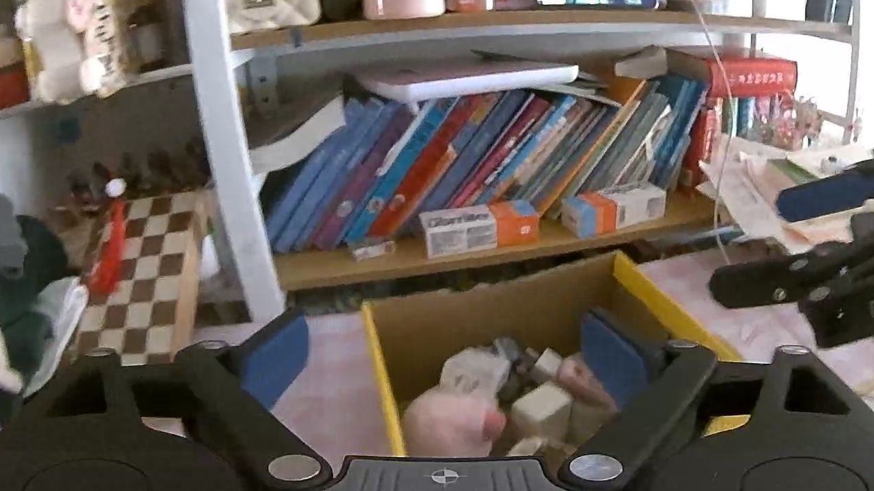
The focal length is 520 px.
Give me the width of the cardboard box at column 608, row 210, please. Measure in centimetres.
6 centimetres
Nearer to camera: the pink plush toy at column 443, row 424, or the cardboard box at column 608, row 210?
the pink plush toy
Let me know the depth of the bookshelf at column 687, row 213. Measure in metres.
0.68 metres
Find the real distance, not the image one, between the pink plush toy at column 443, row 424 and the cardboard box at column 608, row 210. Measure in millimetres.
407 millimetres
